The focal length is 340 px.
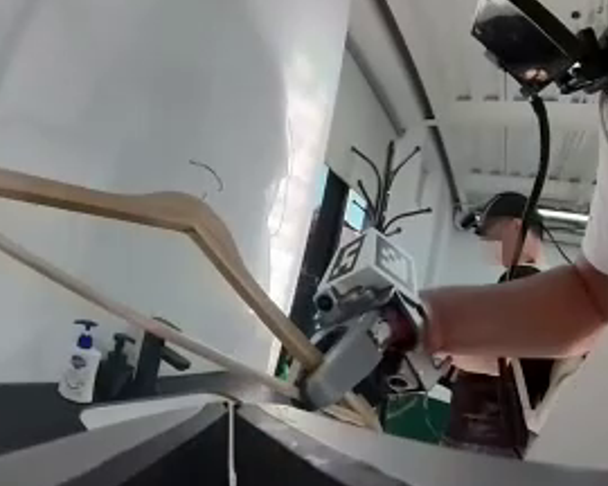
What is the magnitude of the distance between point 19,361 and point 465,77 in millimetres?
3105

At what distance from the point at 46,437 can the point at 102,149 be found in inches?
22.21

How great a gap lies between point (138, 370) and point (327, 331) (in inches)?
23.87

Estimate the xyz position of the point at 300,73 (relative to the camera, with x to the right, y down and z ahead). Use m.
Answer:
(0.003, -0.635, 1.201)

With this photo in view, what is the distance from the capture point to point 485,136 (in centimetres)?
319.2

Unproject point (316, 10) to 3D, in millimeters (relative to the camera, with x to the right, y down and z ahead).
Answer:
(82, -949, 1245)

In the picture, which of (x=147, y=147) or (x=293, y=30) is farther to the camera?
(x=293, y=30)

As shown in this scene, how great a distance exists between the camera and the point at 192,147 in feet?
2.698

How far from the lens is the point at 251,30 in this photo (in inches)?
37.17

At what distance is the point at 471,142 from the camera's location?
338.6 centimetres

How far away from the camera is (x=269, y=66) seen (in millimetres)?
1039

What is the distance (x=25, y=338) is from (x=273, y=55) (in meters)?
1.084

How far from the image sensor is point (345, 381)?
0.889 feet

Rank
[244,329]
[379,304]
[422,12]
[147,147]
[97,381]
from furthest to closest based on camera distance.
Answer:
[422,12] > [244,329] > [147,147] > [97,381] > [379,304]

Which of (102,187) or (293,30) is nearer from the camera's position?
(102,187)

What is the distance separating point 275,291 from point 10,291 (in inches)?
34.45

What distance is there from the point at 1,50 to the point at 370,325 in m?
0.725

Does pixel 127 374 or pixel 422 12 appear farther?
pixel 422 12

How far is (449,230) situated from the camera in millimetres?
4315

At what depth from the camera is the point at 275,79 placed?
1079 mm

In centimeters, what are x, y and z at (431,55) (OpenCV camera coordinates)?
(93.7, -131.5, 223.3)

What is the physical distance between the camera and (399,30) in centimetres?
199.1

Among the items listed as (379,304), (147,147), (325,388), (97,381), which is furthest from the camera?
(147,147)
